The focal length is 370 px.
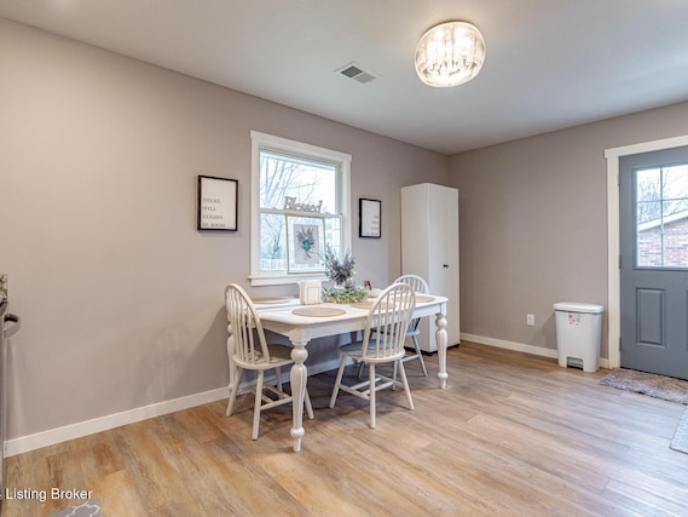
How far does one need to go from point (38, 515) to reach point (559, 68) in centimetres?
383

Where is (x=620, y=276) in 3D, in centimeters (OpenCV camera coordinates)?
(261, 17, 345)

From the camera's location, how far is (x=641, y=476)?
1800 millimetres

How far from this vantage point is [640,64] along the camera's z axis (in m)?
2.52

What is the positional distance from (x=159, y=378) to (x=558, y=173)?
13.5 feet

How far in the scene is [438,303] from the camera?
2925 millimetres

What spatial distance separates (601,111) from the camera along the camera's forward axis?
3331 mm

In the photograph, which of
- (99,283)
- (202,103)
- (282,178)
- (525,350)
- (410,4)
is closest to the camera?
(410,4)

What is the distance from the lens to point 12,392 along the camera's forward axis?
6.57 feet

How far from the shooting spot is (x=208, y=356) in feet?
8.90

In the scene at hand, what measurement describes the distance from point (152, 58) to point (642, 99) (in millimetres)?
3816

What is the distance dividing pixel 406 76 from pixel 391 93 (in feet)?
0.95

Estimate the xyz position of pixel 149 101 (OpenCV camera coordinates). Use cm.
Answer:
(-131, -106, 246)

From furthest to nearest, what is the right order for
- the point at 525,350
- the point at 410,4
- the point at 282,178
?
1. the point at 525,350
2. the point at 282,178
3. the point at 410,4

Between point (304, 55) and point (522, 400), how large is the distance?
288 centimetres

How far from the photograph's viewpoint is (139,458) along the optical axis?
6.42ft

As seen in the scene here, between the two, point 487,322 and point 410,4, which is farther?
point 487,322

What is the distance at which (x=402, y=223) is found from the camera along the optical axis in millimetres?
4165

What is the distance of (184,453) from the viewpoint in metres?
2.00

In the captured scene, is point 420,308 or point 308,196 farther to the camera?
point 308,196

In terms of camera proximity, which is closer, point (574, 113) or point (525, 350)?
point (574, 113)

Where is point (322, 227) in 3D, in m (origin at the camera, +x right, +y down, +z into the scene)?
(-0.21, -0.30, 3.48)

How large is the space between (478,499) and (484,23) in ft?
8.06
